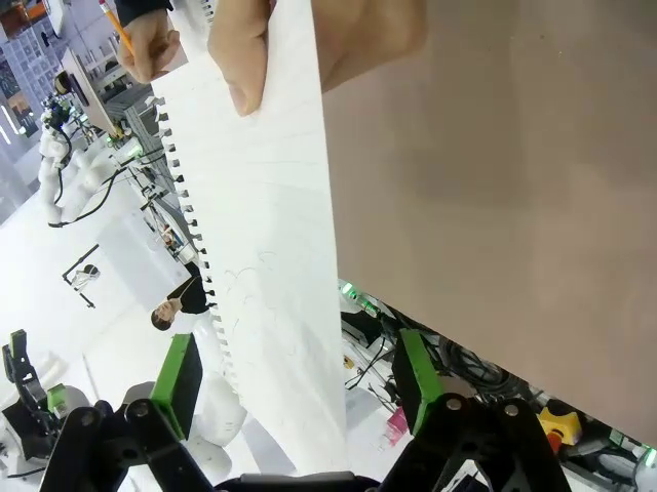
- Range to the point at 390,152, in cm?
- Approximately 31.9 cm
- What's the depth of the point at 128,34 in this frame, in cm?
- Approximately 33.3 cm
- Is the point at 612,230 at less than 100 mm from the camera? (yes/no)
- No
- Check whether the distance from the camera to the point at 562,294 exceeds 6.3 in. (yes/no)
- Yes
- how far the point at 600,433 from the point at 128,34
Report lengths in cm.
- Approximately 94.1 cm
